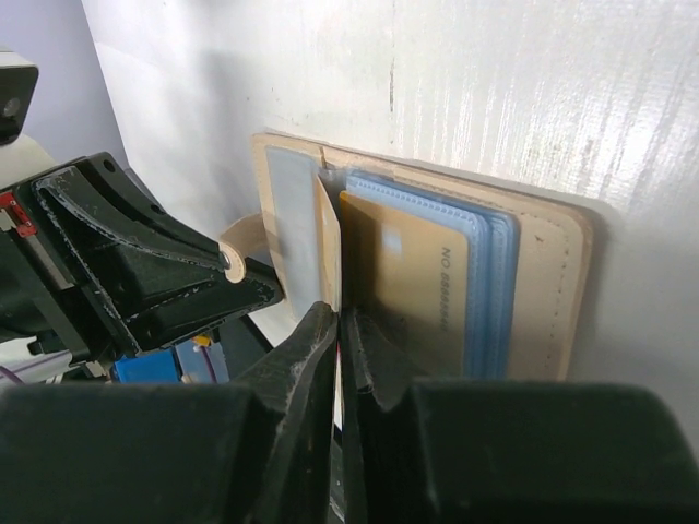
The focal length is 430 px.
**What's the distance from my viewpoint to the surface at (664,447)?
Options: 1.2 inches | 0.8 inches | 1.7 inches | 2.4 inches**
1.2 inches

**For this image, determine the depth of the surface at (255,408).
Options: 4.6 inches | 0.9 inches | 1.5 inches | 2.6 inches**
1.5 inches

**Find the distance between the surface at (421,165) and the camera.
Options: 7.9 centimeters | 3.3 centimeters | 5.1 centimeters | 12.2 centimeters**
12.2 centimeters

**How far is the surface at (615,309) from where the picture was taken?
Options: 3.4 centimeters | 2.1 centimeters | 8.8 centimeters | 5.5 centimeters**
8.8 centimeters

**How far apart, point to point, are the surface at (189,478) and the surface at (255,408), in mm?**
10 millimeters

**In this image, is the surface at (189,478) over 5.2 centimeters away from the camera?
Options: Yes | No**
No

